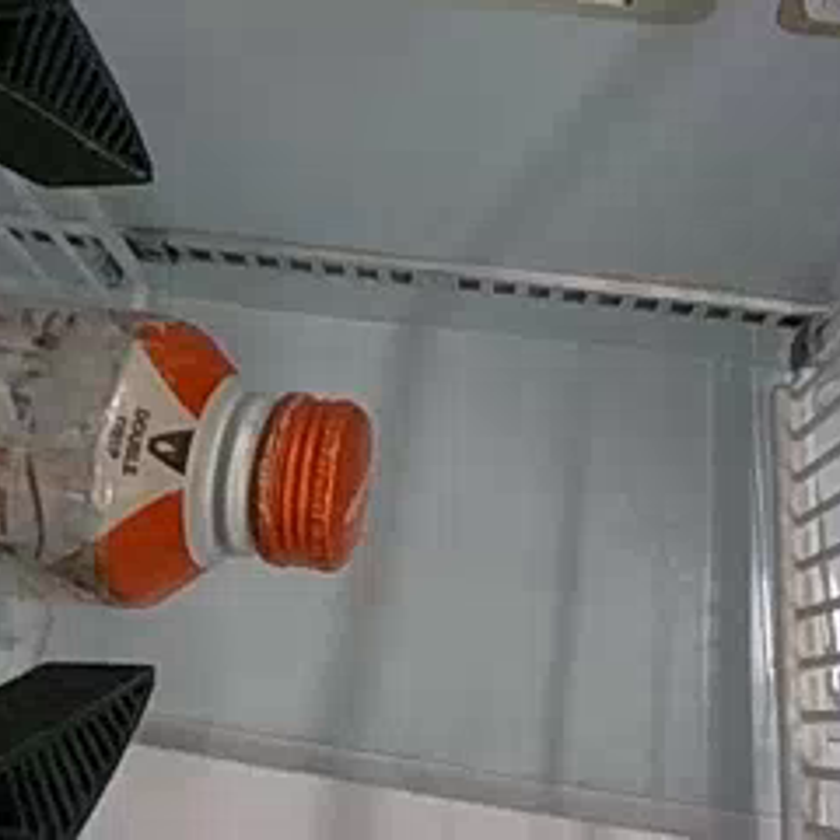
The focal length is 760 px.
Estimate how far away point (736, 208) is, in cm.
24.8
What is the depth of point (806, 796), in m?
0.241
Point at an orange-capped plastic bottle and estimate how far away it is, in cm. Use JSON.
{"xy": [50, 456], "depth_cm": 14.2}
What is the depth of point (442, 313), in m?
0.327
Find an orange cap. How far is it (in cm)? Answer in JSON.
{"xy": [313, 470], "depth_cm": 15.1}
